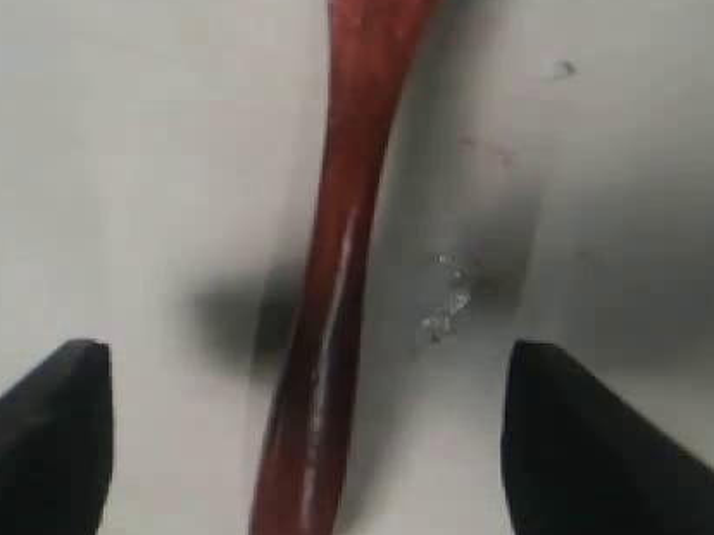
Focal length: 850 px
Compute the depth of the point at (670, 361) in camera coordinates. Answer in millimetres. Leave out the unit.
139
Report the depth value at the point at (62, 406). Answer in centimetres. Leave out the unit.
9.7
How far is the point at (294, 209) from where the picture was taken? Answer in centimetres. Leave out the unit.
12.3
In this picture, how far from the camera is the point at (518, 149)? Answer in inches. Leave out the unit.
4.6
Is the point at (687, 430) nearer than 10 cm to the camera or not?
No.
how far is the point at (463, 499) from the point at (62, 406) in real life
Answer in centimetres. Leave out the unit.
8.6
